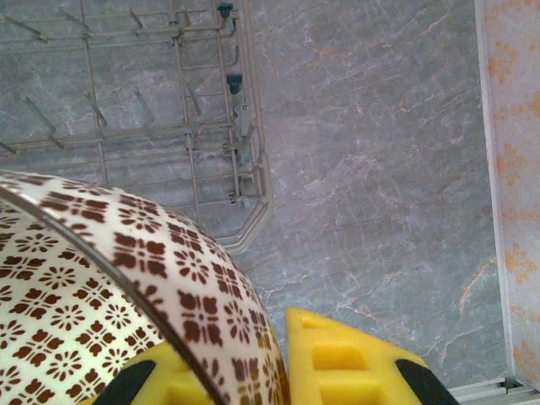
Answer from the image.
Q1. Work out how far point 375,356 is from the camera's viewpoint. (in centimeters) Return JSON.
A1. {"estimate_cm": 6}

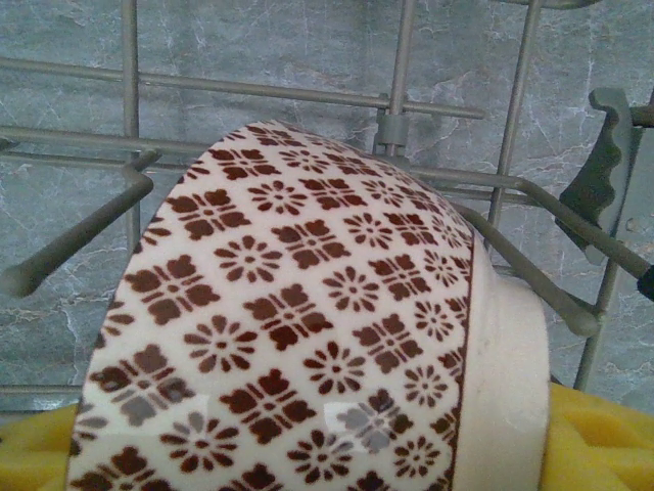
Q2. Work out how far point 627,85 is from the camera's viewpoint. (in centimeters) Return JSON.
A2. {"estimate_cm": 19}

